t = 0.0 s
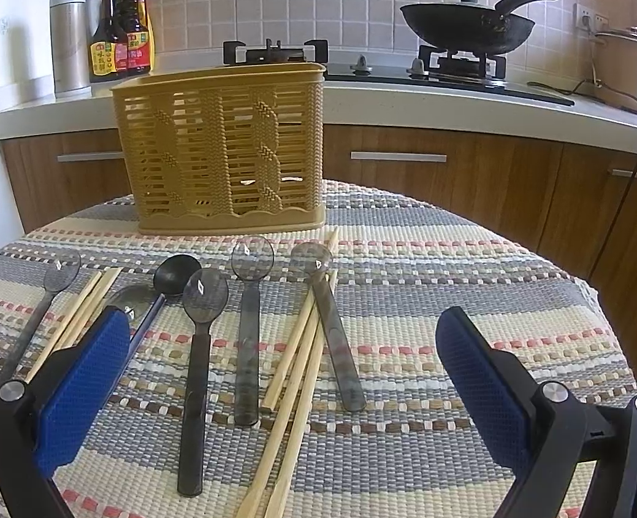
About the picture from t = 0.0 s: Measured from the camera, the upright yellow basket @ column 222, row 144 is twenty-nine centimetres away.
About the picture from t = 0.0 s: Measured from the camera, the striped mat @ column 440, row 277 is twenty-eight centimetres away.
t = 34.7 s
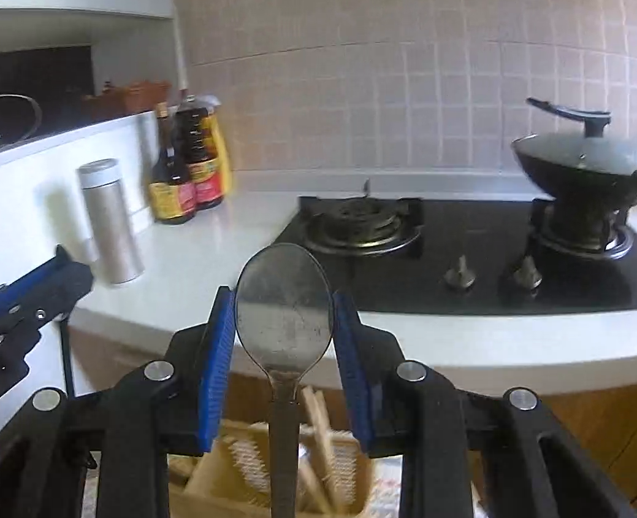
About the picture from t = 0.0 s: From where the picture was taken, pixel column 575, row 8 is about eighty-one centimetres away.
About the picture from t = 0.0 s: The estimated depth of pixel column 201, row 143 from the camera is twenty-nine centimetres.
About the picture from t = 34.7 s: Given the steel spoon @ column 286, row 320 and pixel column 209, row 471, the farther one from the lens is pixel column 209, row 471.
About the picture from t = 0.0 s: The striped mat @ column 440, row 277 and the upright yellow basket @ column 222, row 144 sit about twenty centimetres from each other.
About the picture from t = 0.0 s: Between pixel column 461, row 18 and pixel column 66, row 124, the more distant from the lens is pixel column 461, row 18.
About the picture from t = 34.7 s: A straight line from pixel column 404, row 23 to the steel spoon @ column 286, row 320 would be eighty-two centimetres long.
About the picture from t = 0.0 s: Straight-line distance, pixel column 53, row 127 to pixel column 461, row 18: seventy-five centimetres.
